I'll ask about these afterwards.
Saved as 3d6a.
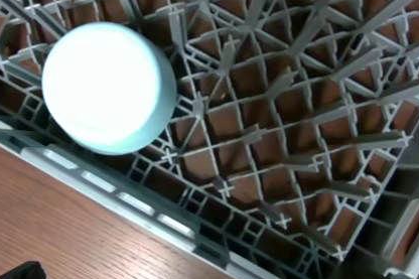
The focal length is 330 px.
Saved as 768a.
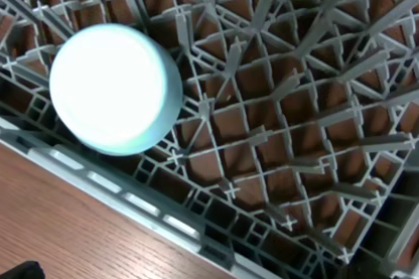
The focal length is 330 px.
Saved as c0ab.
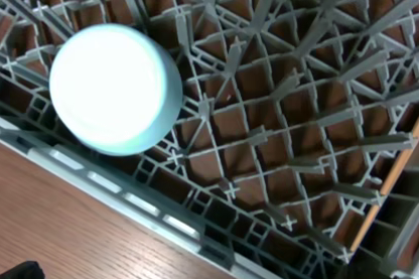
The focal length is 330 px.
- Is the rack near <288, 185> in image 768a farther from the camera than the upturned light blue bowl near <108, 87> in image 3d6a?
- yes
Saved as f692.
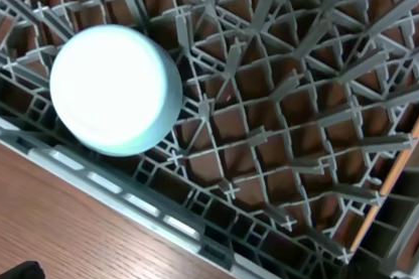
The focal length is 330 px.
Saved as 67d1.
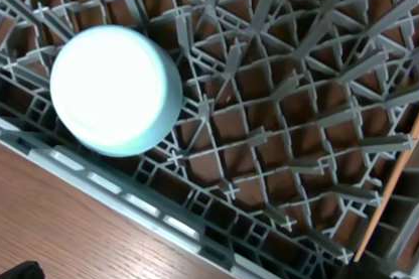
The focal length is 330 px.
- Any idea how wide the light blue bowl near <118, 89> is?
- 11.2 cm
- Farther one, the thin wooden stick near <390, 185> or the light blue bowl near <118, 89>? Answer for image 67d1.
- the thin wooden stick
